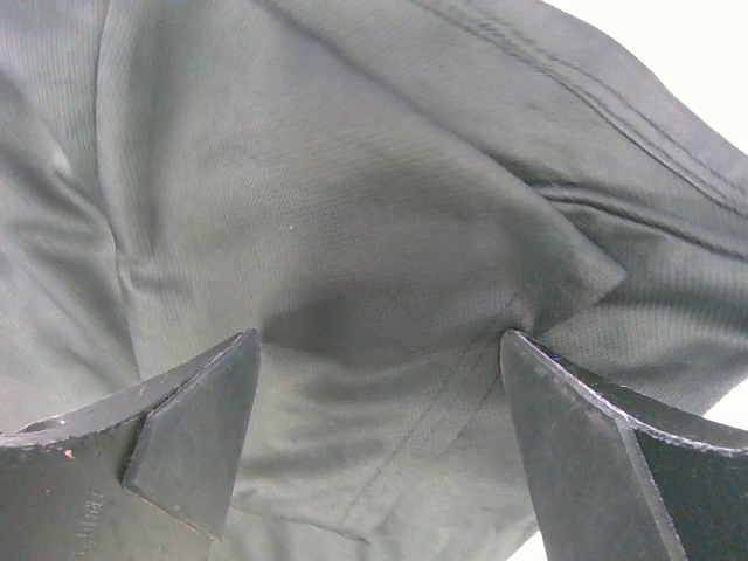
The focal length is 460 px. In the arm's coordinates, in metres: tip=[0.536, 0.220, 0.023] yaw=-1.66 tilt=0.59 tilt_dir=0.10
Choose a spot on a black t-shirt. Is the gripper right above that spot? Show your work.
Black t-shirt: pixel (351, 199)
Where the gripper would land: (380, 339)
Gap right in the image ≈ -0.008 m
Gap up in the image ≈ 0.045 m
Image right, in the arm's axes = (cos(yaw), sin(yaw)) = (cos(-1.66), sin(-1.66)) = (-0.089, -0.996)
Image up, in the arm's axes = (-sin(yaw), cos(yaw)) = (0.996, -0.089)
Move = gap right × image right + gap up × image up = -0.008 × (-0.089, -0.996) + 0.045 × (0.996, -0.089) = (0.046, 0.004) m
Target = tip + move = (0.536, 0.220) + (0.046, 0.004) = (0.582, 0.224) m
Length of the move = √(0.046² + 0.004²) = 0.046 m
Lined up (within 0.02 m)? 0.046 ≥ 0.02, so no
